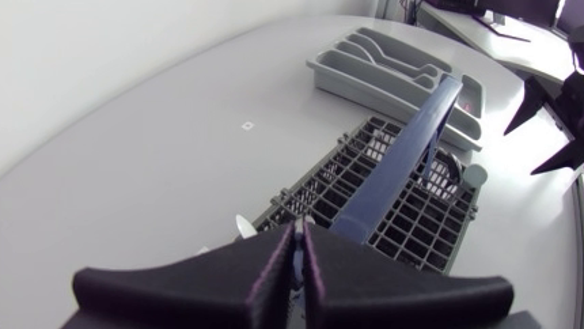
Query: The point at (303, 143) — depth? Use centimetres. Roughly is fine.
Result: 48 centimetres
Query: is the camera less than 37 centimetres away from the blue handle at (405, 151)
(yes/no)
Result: yes
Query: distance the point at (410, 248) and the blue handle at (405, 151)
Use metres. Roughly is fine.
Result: 0.11 metres
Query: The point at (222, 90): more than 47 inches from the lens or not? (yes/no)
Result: no
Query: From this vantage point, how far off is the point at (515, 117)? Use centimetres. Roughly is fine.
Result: 34 centimetres
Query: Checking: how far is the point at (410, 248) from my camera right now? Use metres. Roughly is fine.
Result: 0.23 metres
